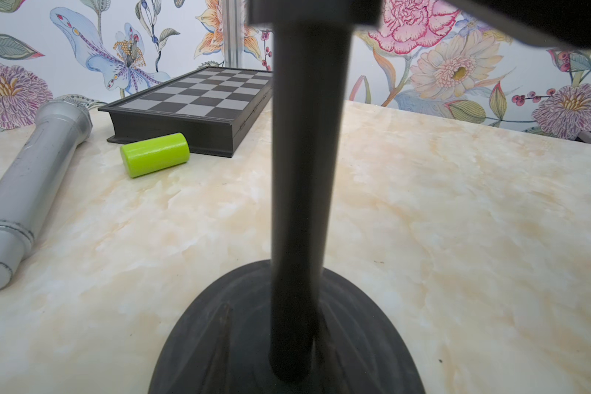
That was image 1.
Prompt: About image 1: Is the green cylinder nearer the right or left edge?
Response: Left.

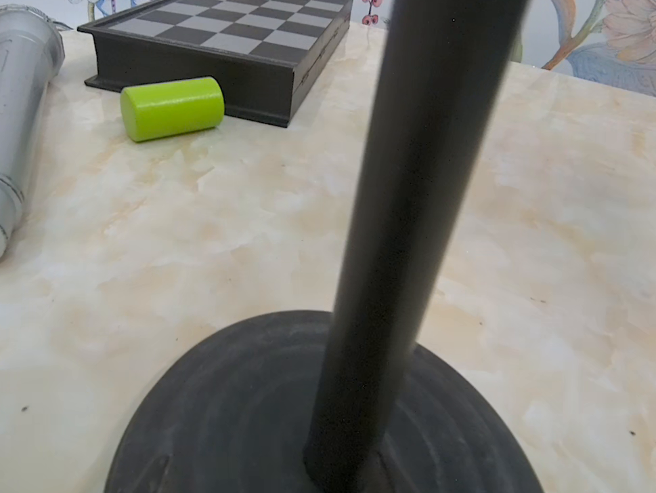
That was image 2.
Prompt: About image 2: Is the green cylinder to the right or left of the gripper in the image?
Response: Left.

